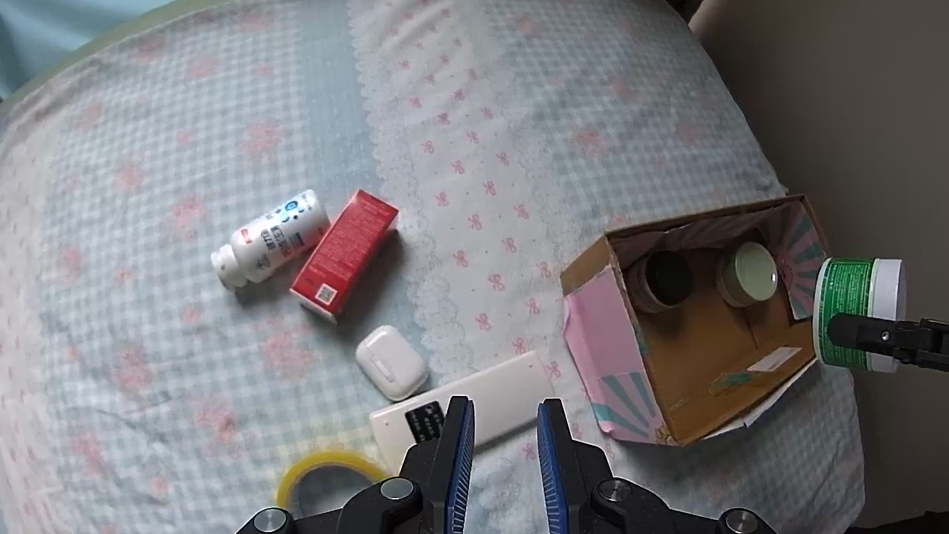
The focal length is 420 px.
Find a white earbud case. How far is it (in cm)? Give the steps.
Position in the image: (392, 362)
Edge pixels: (367, 337), (417, 392)
Span in pixels = √((417 - 367)² + (392 - 337)²) = 74 px
True span ≈ 6.1 cm
Distance from the camera = focal length × true span / span in pixels = 420 × 6.1 / 74 = 34.6 cm
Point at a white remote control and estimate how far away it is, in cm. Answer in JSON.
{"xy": [499, 399], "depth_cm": 35.8}
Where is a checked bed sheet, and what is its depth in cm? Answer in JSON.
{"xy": [166, 127], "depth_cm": 32.0}
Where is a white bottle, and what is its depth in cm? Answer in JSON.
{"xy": [268, 246], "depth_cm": 29.6}
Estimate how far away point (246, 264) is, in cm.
29.0
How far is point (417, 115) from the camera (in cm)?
40.3
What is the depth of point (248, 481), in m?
0.279
